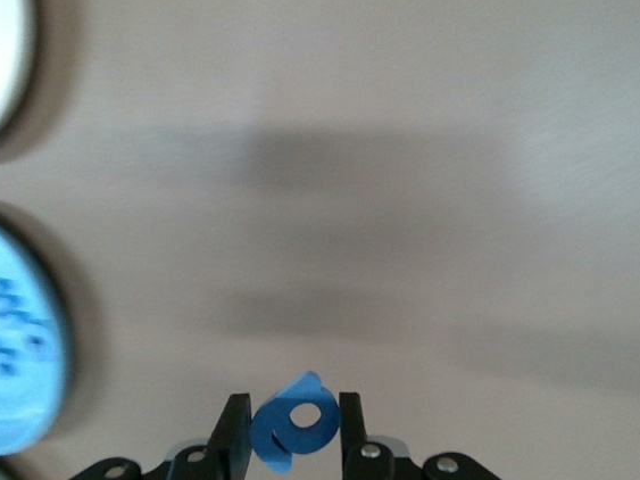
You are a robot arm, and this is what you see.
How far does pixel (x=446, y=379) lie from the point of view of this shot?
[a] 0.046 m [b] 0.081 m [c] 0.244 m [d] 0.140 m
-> [c] 0.244 m
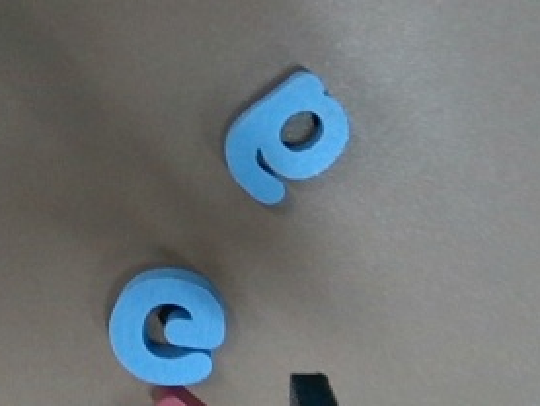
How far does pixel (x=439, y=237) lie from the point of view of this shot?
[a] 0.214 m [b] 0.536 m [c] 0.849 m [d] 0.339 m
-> [a] 0.214 m
